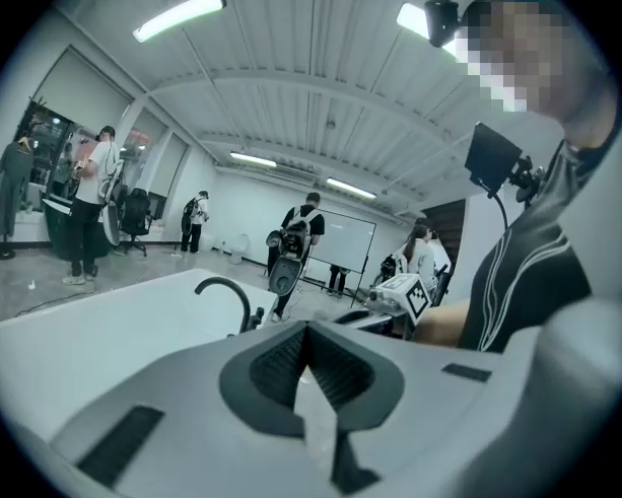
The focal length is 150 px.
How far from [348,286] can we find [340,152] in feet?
11.167

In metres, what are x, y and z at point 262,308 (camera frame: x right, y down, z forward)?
(-0.251, 0.311, 0.743)

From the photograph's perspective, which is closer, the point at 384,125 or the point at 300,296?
the point at 384,125

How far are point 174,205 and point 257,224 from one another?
2234 mm

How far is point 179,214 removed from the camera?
3090 millimetres

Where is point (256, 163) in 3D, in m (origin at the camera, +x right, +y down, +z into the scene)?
(-1.482, -2.323, 3.691)

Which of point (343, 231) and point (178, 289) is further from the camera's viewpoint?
point (343, 231)

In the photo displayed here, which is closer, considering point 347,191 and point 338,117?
point 338,117

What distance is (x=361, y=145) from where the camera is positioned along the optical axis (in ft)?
7.155

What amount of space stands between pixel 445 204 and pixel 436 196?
420mm

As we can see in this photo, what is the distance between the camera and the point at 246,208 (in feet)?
13.649

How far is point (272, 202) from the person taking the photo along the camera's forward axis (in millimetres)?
4199

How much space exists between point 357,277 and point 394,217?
2024mm

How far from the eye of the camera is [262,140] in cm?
273.2

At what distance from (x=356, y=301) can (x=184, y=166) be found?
5320mm

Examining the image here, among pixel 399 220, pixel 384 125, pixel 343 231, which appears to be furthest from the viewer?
pixel 399 220

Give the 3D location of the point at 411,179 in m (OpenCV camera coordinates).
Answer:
(1.990, -1.374, 2.561)

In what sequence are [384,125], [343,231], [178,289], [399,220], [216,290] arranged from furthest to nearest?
[399,220] → [343,231] → [384,125] → [216,290] → [178,289]

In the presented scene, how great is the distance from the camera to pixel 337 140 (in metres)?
2.239

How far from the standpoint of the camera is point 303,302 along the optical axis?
2.619 m

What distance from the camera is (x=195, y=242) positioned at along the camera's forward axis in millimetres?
3139

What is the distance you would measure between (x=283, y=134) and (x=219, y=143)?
1.576 m

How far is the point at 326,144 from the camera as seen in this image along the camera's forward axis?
2446 millimetres
